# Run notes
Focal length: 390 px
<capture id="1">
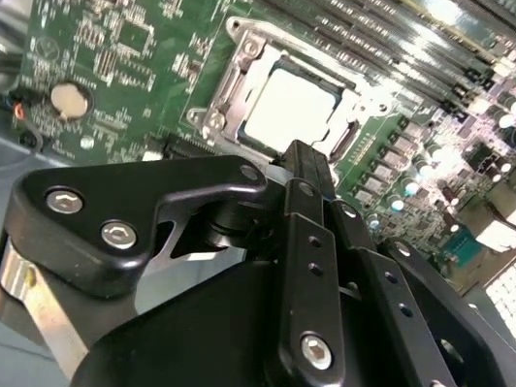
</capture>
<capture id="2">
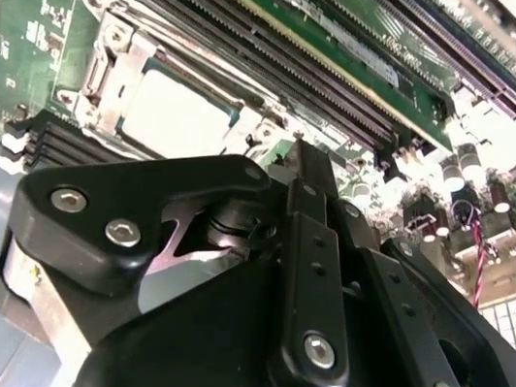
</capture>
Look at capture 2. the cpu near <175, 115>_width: 0.04 m
